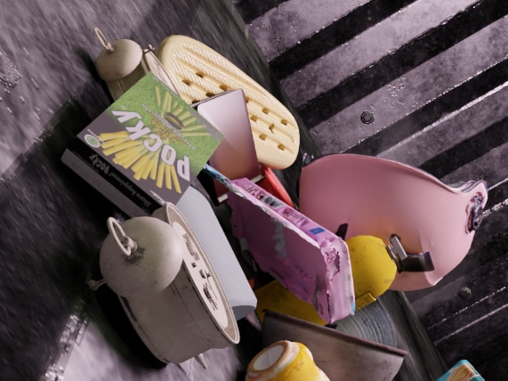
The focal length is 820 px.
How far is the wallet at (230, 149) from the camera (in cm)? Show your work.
Edges: (200, 101), (225, 198)
True span ≈ 11.7 cm
Span in pixels = √((225 - 200)² + (198 - 101)²) = 100 px
Distance from the camera = focal length × true span / span in pixels = 820 × 11.7 / 100 = 95.9 cm
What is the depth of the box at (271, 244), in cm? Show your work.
Edges: (206, 169), (354, 301)
True span ≈ 19.6 cm
Span in pixels = √((354 - 206)² + (301 - 169)²) = 198 px
Distance from the camera = focal length × true span / span in pixels = 820 × 19.6 / 198 = 81.2 cm
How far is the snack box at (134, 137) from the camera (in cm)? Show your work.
Edges: (183, 99), (104, 195)
True span ≈ 9.5 cm
Span in pixels = √((183 - 104)² + (195 - 99)²) = 124 px
Distance from the camera = focal length × true span / span in pixels = 820 × 9.5 / 124 = 62.8 cm
